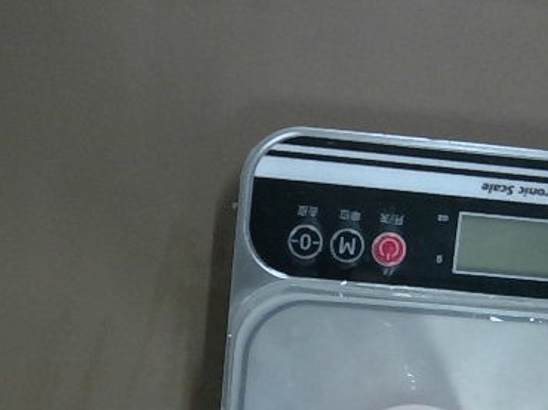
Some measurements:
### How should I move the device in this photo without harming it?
Lift it level by its base, gently

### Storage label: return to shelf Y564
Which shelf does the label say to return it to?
Shelf Y564

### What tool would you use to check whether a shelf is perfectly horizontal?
A spirit level

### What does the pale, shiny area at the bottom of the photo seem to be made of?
Probably smooth plastic

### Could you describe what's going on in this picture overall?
An electronic scale lies on a plain brownish surface, seen upside down and partly cut off by the edges of the photo. Its dark control panel has three round buttons, one of them red, beside a small screen. A pale weighing area fills the lower part of the view.

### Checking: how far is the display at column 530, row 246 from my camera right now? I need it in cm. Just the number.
24.0

